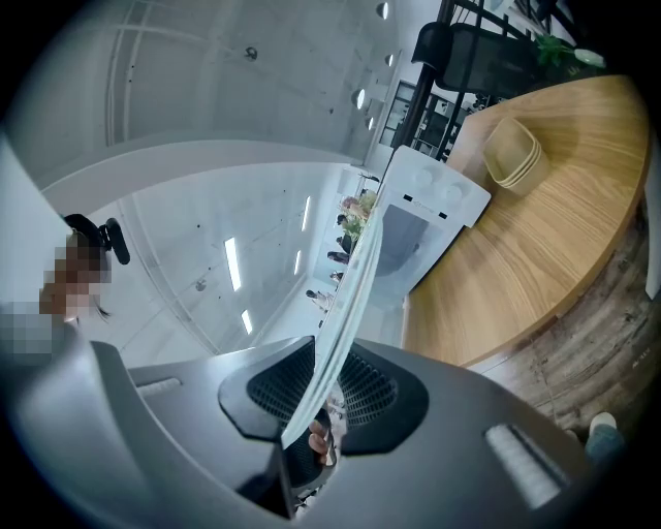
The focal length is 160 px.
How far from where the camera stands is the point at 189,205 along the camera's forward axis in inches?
74.52

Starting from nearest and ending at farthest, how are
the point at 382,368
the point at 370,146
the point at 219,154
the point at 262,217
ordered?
the point at 382,368 → the point at 219,154 → the point at 262,217 → the point at 370,146

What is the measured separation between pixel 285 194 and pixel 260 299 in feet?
11.026

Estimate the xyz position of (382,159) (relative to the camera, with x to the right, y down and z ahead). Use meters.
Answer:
(1.760, -3.529, 4.598)

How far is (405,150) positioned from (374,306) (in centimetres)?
44.0

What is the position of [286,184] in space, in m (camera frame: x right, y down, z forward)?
(-1.182, -2.114, 3.838)

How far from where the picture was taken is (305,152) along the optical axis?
74.74 inches

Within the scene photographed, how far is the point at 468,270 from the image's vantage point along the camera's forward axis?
0.286 m

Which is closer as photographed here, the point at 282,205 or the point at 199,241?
the point at 199,241

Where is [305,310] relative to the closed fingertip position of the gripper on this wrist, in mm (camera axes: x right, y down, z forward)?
(-916, 1645, 5349)

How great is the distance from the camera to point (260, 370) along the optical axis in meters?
0.060

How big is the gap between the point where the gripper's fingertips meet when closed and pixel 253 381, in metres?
0.059

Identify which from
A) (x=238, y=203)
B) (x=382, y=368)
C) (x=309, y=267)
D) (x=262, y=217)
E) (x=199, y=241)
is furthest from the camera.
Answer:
(x=309, y=267)

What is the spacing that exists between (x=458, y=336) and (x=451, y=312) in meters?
0.063

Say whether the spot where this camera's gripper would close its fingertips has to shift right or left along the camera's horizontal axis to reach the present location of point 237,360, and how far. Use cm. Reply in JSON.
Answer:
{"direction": "left", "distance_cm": 4.0}

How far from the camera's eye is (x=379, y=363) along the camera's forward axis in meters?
0.071

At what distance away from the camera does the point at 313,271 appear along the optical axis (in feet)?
20.928

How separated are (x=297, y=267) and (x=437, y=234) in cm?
598.1

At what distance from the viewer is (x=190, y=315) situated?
248.6cm

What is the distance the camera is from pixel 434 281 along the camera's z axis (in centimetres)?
41.4

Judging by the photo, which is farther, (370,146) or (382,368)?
(370,146)

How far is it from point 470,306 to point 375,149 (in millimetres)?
5997

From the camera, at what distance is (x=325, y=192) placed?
5.139 metres

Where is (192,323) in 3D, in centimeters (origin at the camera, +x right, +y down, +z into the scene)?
(-294.6, 129.2, 256.2)

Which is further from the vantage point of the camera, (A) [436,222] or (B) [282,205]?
(B) [282,205]

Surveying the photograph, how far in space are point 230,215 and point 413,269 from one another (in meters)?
3.353

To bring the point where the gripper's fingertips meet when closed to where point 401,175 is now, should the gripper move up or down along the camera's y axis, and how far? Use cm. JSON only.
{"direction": "up", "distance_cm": 24.5}
